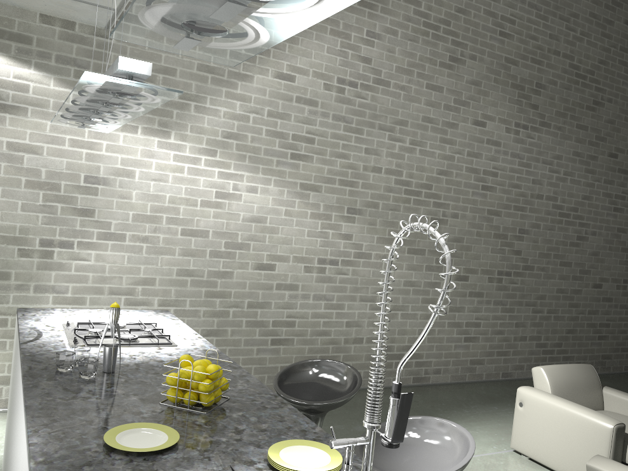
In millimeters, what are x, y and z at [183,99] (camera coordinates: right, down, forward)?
(-1092, -1142, 4715)

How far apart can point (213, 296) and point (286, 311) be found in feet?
2.45

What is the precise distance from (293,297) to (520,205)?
3133 mm

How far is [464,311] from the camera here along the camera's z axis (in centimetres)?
642

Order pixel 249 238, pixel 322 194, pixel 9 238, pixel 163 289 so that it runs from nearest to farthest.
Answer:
1. pixel 9 238
2. pixel 163 289
3. pixel 249 238
4. pixel 322 194

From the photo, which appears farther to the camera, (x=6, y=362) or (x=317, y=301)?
(x=317, y=301)

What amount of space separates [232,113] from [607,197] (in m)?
5.32

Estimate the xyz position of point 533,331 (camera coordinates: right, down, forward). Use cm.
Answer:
(273, 119, 701)

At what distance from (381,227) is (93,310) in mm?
3123

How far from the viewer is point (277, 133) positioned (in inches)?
202

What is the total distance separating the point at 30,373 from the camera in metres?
2.18

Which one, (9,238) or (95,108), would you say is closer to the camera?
(95,108)

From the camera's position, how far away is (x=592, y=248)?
24.4ft

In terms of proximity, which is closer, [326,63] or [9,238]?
[9,238]

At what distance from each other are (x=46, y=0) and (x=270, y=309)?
3049 millimetres

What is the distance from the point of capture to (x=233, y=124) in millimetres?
4942

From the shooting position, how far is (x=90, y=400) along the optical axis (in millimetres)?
1963

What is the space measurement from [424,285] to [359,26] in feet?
9.05

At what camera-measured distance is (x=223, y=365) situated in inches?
102

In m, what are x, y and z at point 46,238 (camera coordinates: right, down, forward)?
(-2.04, 0.03, 4.30)

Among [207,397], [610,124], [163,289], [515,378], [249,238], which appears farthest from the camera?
[610,124]

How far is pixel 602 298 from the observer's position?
300 inches

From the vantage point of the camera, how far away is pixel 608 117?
7387 millimetres
